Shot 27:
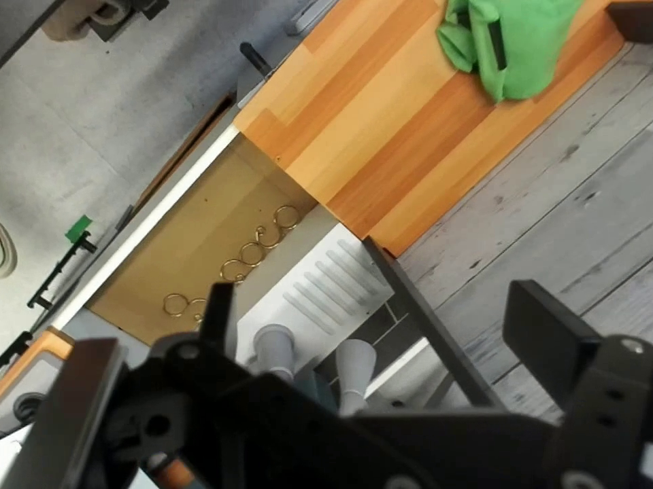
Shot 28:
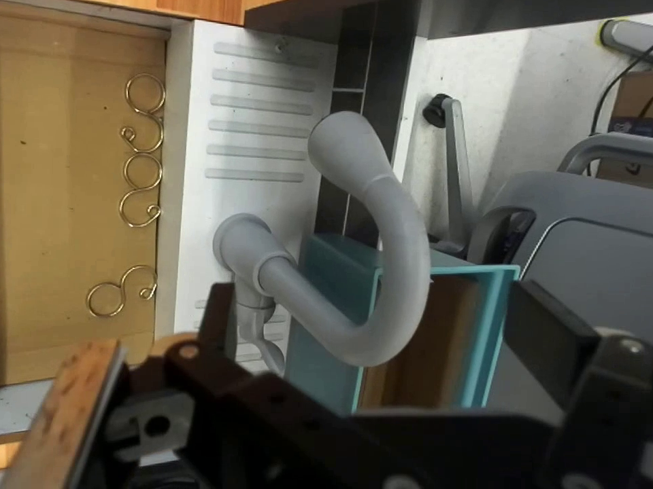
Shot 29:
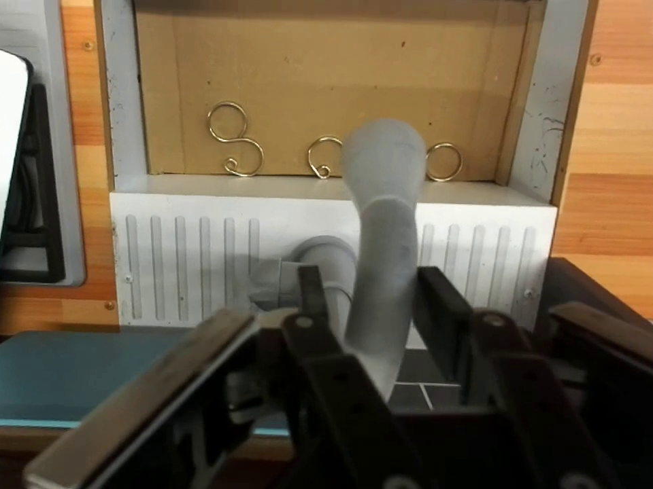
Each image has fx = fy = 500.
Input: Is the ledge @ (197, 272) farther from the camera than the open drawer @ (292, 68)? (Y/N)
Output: N
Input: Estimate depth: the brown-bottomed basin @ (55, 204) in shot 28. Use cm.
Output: 44.6 cm
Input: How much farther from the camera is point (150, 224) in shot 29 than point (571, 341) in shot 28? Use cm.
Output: 22.8 cm
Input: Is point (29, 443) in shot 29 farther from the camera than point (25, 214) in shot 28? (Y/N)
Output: N
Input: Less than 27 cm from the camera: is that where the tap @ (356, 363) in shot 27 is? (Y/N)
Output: N
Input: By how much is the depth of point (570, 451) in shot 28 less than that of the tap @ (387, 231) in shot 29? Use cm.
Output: 10.3 cm
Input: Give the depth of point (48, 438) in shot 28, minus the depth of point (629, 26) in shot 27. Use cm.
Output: -40.8 cm
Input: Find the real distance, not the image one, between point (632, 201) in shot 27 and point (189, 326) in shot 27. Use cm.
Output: 56.7 cm
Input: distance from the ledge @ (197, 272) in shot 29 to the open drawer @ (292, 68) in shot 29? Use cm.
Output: 20.9 cm
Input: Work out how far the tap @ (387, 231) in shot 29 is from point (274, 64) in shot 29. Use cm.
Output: 31.8 cm
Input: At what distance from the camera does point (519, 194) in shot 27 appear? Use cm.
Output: 47.9 cm
